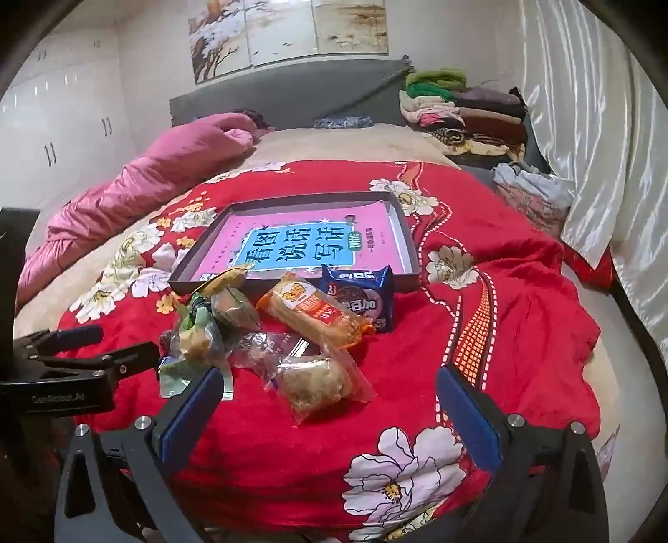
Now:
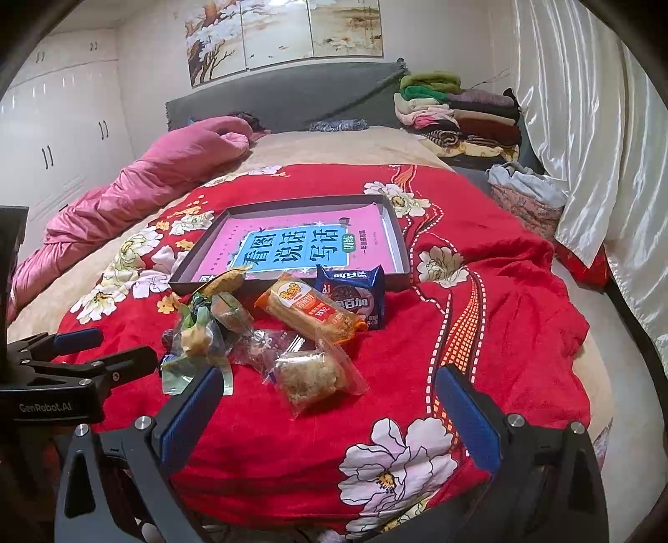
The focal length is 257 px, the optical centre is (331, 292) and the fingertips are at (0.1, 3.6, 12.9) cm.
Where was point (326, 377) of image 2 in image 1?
[331, 385]
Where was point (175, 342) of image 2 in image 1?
[174, 344]
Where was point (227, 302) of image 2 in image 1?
[233, 296]
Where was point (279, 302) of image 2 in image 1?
[282, 303]
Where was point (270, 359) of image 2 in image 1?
[271, 363]
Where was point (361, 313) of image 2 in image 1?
[368, 315]
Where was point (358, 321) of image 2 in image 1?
[365, 324]
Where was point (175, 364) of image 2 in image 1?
[173, 366]
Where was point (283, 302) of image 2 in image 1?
[286, 303]
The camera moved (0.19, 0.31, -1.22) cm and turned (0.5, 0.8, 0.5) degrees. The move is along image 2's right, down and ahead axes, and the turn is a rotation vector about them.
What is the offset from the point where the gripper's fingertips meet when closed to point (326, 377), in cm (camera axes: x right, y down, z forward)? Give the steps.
Match in image 1: (331, 385)
Lens distortion: small
With the camera's turn undone = (331, 385) rotated by (-0.5, -0.8, -0.5) degrees = (328, 388)
Shift in y = 388 - 377 = 11 px
Pixels from centre = 388 - 292 = 96 px
Depth = (focal length * move down - pixels from centre * move ahead) / shift = (257 * 0.31 - 96 * (-1.22)) / 11 = (79.67 - (-117.12)) / 11 = 196.79 / 11 = 17.9 cm
Right of the camera ≈ -0.3 cm
Down from the camera ≈ 6.2 cm
Offset = (right, down, depth) - fingertips = (-0.3, 6.2, 17.9) - (0.1, 3.6, 12.9) = (-0.4, 2.6, 5.0) cm
Would the fingertips close on that exact spot? no
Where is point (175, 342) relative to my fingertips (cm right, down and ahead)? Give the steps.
Match in image 1: (174, 344)
Lens distortion: too large to triangulate
Estimated depth ≈ 21.9 cm
Right of the camera ≈ -15.5 cm
Down from the camera ≈ 5.0 cm
Offset = (right, down, depth) - fingertips = (-15.5, 5.0, 21.9) - (0.1, 3.6, 12.9) = (-15.6, 1.4, 9.0) cm
Would the fingertips close on that exact spot? no
